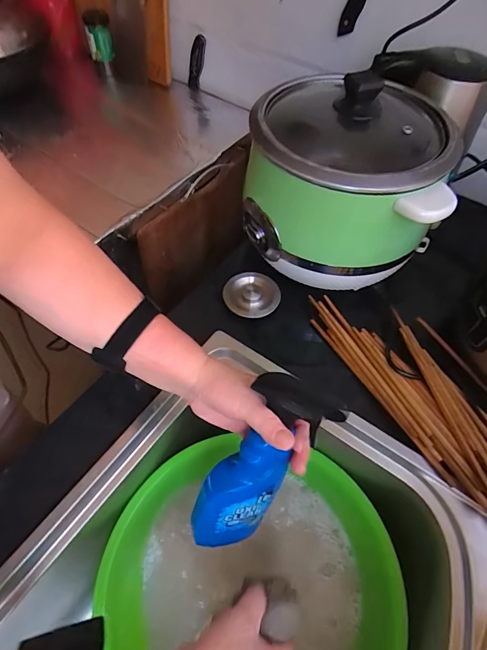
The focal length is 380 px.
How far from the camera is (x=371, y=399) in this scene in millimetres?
502

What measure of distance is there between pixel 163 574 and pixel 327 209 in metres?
0.54

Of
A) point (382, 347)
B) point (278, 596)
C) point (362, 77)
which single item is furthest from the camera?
point (382, 347)

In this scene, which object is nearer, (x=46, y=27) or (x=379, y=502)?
(x=379, y=502)

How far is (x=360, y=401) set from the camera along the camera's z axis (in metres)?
0.51

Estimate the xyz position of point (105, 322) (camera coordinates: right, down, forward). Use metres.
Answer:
(-0.128, -0.003, 0.354)

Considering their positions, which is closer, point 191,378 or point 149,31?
point 191,378

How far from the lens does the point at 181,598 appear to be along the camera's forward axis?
49.4 cm

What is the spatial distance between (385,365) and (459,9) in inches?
19.18

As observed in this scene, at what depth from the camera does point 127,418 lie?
0.48m

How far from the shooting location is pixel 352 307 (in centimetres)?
60.2

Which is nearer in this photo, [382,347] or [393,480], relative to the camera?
[393,480]

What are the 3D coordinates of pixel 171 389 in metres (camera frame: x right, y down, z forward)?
(-0.073, 0.065, 0.384)

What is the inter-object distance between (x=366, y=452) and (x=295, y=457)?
137mm

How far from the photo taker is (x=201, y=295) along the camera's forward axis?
61.4cm

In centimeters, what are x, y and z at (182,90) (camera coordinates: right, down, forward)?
(-14.5, -55.2, 89.9)

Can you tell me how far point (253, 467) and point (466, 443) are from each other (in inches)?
9.94

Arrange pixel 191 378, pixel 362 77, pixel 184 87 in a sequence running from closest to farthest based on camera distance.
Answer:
pixel 191 378 → pixel 362 77 → pixel 184 87

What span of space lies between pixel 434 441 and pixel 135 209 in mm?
579

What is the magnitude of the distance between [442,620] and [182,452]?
33.8 centimetres

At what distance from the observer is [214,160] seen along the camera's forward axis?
30.78 inches

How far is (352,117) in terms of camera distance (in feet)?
1.50

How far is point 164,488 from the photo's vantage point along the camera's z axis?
20.03 inches
